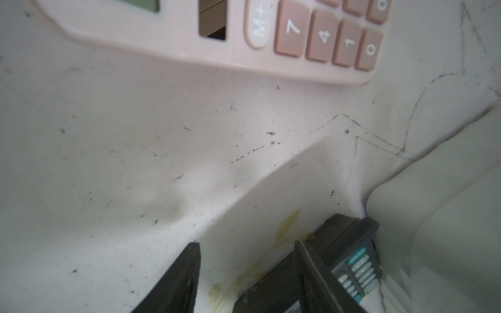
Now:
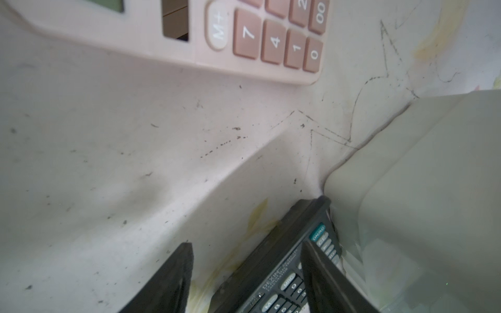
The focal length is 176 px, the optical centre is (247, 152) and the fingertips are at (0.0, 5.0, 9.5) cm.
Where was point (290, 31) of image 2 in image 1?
[342, 23]
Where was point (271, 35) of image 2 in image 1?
[320, 28]
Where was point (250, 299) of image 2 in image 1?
out of view
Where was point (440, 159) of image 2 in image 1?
out of view
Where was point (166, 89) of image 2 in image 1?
[200, 92]
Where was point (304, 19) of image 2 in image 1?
[362, 6]
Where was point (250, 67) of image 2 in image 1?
[292, 66]
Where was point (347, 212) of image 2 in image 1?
[396, 236]
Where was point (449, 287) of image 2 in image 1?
out of view
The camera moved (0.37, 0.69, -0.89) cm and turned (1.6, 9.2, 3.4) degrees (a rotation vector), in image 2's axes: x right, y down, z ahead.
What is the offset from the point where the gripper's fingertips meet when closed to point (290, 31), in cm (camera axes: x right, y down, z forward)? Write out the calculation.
Same point in image 1: (342, 23)
Lens distortion: small, but non-square pixels can throw off triangulation
Depth by eye ~ 9.9 cm
Right of the camera ~ 2.4 cm
Down from the camera ~ -6.3 cm
From the fingertips = (right, down, depth) - fingertips = (2.4, -6.3, 9.9) - (0.0, 5.0, 9.5) = (2.4, -11.3, 0.4) cm
Between the fingers? no
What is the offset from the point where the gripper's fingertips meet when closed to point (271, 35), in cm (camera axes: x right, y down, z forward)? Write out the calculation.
Same point in image 1: (320, 28)
Lens distortion: small
With the camera's turn undone = (320, 28) rotated by (-1.6, -9.2, -3.4) degrees = (281, 38)
Shift in x = 281 - 271 = 10 px
Pixels from centre = 281 - 247 = 34 px
Depth = (focal length * move right - pixels from centre * move ahead) / shift = (176 * 0.37 - 34 * (-0.89)) / 10 = (65.12 - (-30.26)) / 10 = 95.38 / 10 = 9.5 cm
Right of the camera ~ 1.3 cm
Down from the camera ~ -6.0 cm
From the fingertips = (right, down, depth) - fingertips = (1.3, -6.0, 9.5) - (0.0, 5.0, 9.5) = (1.3, -11.0, 0.0) cm
Between the fingers? no
